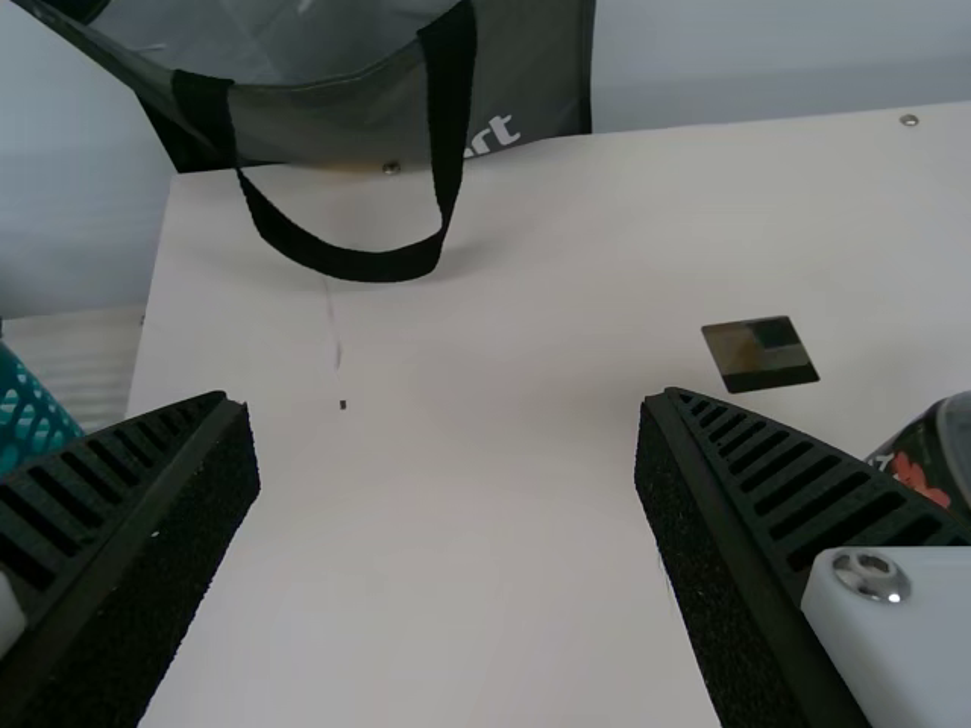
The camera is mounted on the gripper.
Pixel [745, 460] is 228 mm above the work surface.
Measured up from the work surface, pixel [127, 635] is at 235 mm.
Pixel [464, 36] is 181 mm above the work surface.
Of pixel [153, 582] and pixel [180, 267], pixel [180, 267] is lower.
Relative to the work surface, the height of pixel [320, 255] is 62 mm.
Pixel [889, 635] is 253 mm above the work surface.
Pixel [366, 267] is 50 mm above the work surface.
